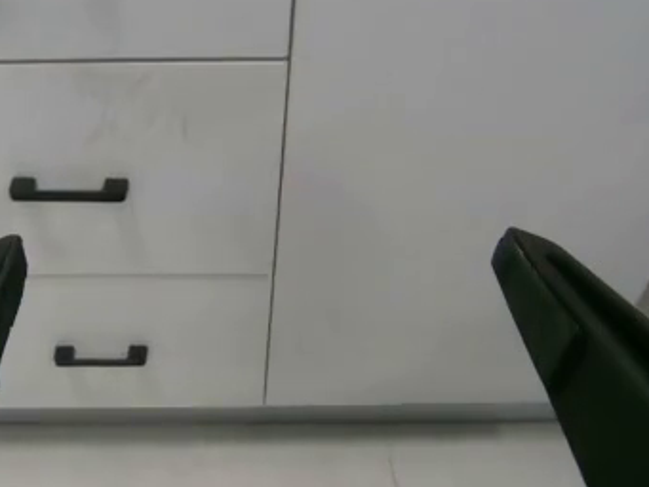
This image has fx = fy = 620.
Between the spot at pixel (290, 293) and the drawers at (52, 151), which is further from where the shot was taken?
It would be the spot at pixel (290, 293).

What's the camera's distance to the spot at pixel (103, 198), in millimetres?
The depth is 521 mm.

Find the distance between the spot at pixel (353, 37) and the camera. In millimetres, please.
Somewhere near 494 mm.

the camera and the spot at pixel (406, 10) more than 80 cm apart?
no

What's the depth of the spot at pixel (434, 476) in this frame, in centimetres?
About 81.5 cm from the camera.

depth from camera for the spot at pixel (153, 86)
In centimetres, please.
Approximately 49.1 cm.

